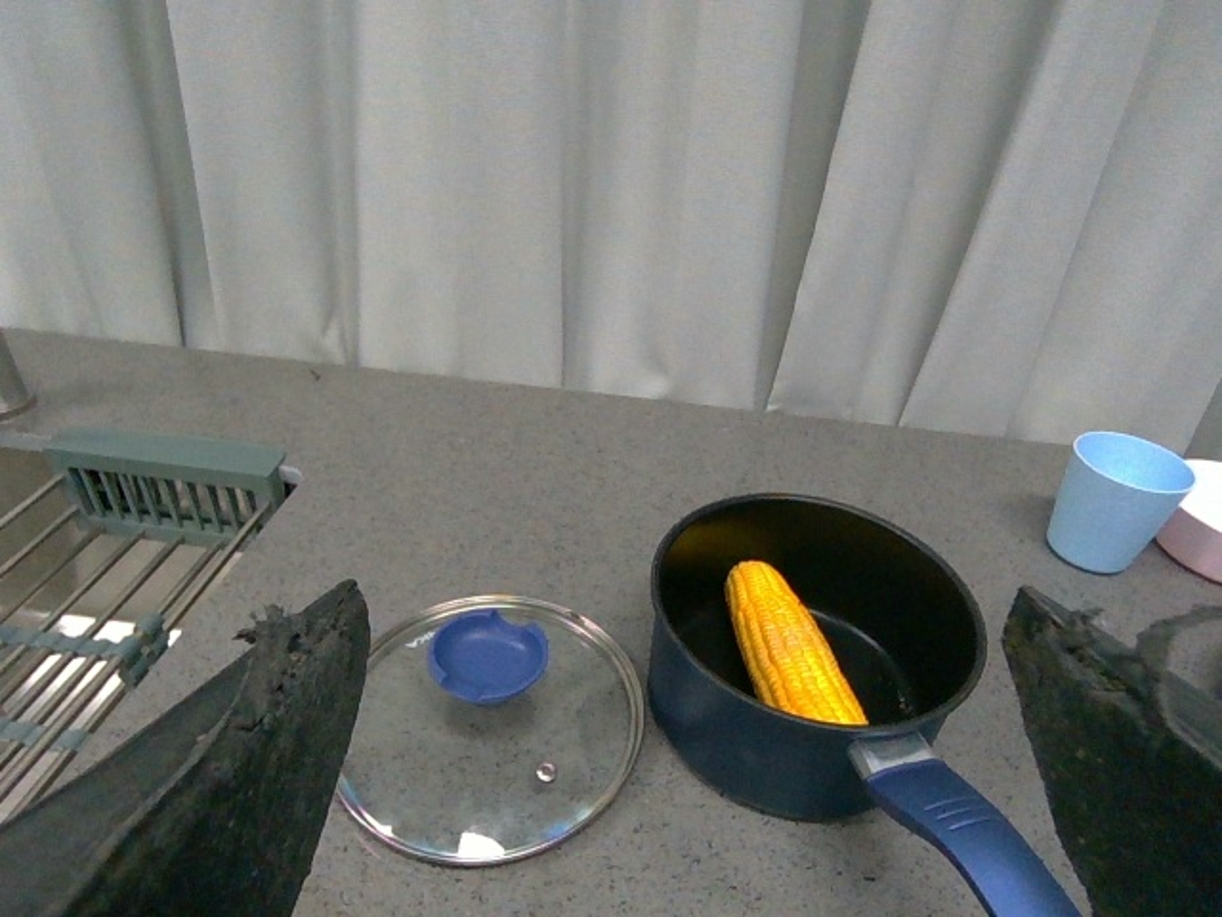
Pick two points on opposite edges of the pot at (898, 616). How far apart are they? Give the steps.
Real size ≈ 15.1 cm
Opposite edges: (828, 819), (942, 560)
Size in pixels = √((942 - 828)² + (819 - 560)²) = 283 px
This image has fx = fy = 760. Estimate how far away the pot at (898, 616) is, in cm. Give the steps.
Depth = focal length × real size / size in pixels = 760 × 15.1 / 283 = 40.6 cm
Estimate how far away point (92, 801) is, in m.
0.062
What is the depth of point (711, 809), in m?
0.380
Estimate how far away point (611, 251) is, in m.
0.666
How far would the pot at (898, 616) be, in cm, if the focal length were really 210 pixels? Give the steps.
Depth = focal length × real size / size in pixels = 210 × 15.1 / 283 = 11.2 cm
